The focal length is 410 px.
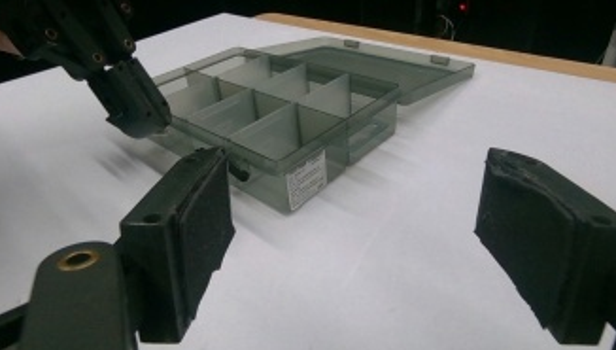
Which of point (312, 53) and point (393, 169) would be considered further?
point (312, 53)

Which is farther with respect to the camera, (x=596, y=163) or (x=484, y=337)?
(x=596, y=163)

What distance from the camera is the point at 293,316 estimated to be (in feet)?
0.65

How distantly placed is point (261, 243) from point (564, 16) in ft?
5.37

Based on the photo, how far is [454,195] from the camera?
0.850 ft

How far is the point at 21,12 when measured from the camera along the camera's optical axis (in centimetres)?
18.2

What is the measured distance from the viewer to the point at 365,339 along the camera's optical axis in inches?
7.29

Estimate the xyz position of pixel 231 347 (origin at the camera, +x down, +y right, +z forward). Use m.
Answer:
(0.078, -0.035, 0.189)

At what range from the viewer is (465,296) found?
198mm

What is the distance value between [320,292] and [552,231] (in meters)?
0.15

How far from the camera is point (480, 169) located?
27.8cm

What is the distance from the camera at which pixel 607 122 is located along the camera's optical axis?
1.027 feet

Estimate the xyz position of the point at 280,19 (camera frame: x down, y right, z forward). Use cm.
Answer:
(-25.6, -4.5, 67.4)

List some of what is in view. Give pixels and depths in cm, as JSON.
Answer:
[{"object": "box", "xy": [273, 114], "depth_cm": 28.3}]

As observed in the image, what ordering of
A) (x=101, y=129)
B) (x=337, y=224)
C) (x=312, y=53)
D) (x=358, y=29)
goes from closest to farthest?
(x=337, y=224)
(x=101, y=129)
(x=312, y=53)
(x=358, y=29)

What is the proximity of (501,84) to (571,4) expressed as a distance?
1359mm

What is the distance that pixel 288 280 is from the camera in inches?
8.55

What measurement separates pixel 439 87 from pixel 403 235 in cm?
18.8
